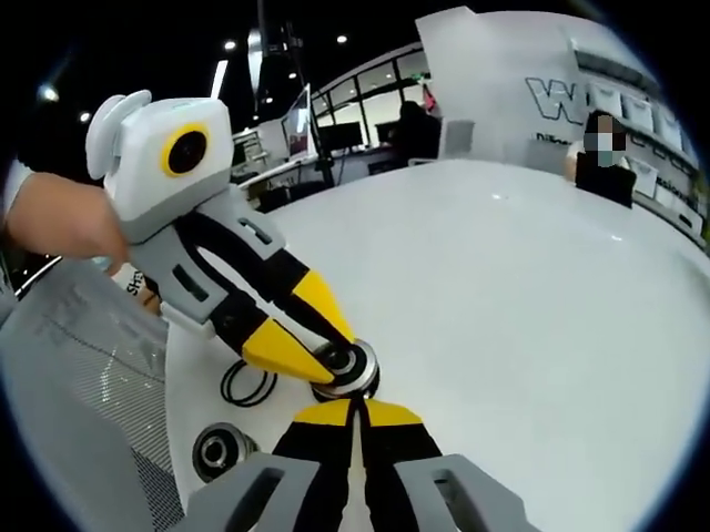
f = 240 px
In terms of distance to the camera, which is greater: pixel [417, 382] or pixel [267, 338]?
Pixel [417, 382].
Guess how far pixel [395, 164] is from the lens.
About 182.2 cm.
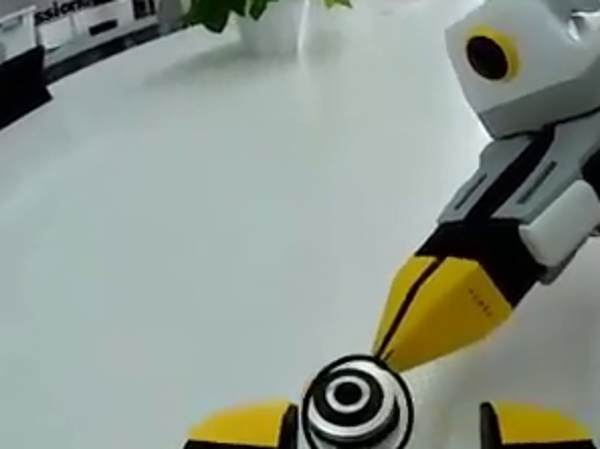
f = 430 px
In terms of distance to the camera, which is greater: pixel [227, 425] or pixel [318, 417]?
Pixel [318, 417].
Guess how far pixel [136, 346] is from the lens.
About 24.7 cm.
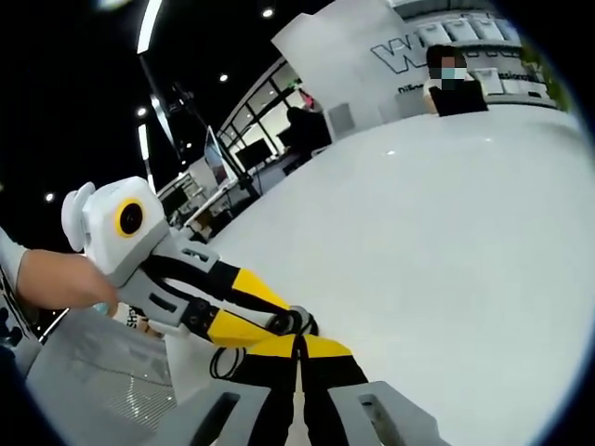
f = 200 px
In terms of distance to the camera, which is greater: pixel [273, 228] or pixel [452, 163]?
Pixel [273, 228].
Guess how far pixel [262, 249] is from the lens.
About 31.8 cm.
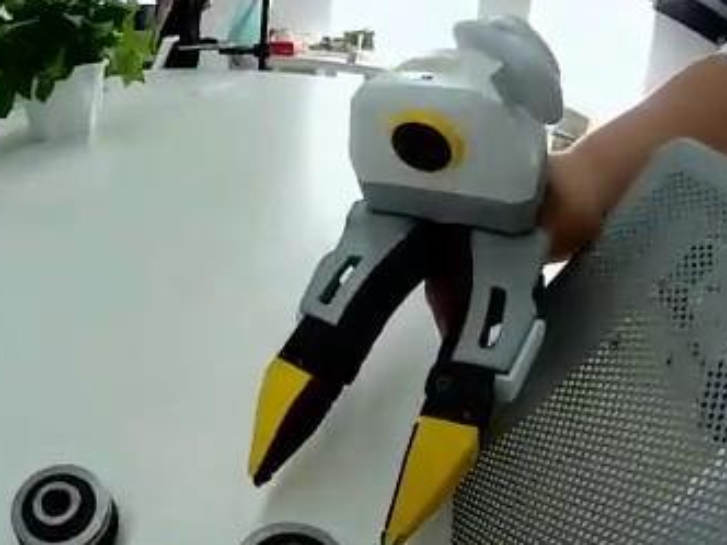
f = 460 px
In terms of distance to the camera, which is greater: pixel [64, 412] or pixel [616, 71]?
Pixel [616, 71].
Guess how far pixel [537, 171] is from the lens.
About 16.6 cm.
